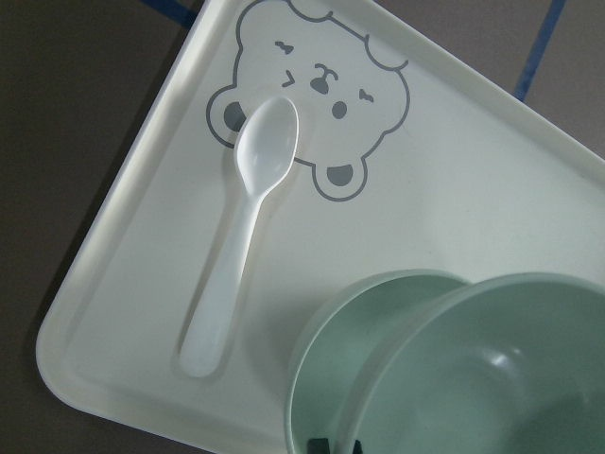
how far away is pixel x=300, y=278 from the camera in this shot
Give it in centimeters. 26.0 cm
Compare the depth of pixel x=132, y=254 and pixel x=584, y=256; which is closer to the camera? Pixel x=132, y=254
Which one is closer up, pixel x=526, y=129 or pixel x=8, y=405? Pixel x=8, y=405
